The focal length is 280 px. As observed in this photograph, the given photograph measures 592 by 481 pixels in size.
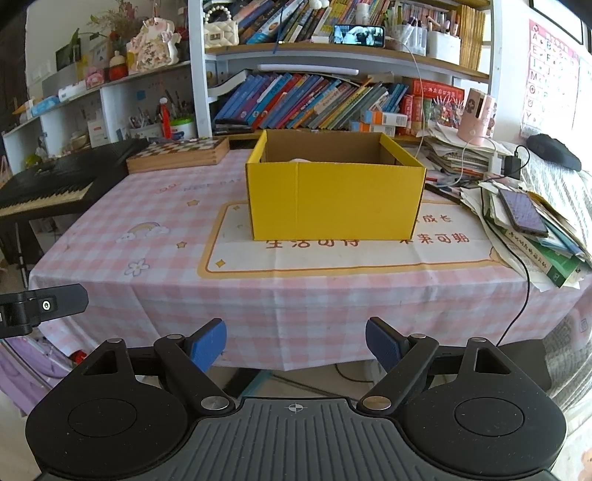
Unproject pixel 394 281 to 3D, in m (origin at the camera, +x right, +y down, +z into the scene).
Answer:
(0.123, 0.033, 0.336)

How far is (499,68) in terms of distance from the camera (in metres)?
0.573

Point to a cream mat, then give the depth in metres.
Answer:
(333, 255), 0.377 metres

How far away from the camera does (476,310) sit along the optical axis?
0.356 m

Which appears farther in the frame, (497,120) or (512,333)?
(497,120)

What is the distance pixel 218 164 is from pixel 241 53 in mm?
405

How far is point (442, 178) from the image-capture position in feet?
1.961

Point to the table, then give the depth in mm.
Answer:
(155, 207), 504 mm

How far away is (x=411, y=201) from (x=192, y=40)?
2.482 ft

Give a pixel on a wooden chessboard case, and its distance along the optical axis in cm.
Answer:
[177, 155], 66.8 cm

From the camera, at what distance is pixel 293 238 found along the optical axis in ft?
1.323

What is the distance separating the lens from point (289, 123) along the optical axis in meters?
0.841

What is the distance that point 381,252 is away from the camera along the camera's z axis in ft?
1.257

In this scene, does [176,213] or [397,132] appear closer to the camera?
[176,213]

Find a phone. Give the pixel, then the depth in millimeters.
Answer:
(521, 215), 380 millimeters

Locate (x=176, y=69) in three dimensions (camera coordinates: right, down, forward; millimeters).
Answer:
(-491, -755, 851)

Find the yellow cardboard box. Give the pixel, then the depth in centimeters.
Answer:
(335,200), 36.4 centimeters

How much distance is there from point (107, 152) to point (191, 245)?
26.52 inches

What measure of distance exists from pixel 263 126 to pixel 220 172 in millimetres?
306

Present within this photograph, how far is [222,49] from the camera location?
24.75 inches

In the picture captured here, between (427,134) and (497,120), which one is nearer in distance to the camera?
(427,134)

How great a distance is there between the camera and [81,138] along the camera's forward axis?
0.852m
